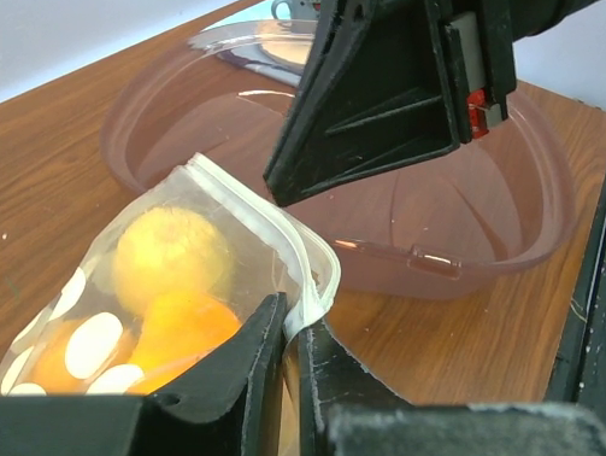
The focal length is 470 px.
How far off is point 98,169 from whoever took this picture in inches? -> 21.1
How much is the distance from point 156,97 to point 23,309 in inches? -> 9.3
What is the depth value of point 123,30 in inches? -> 29.0
What depth would a depth sensor at the camera report for point 223,346 in inches? -> 3.9
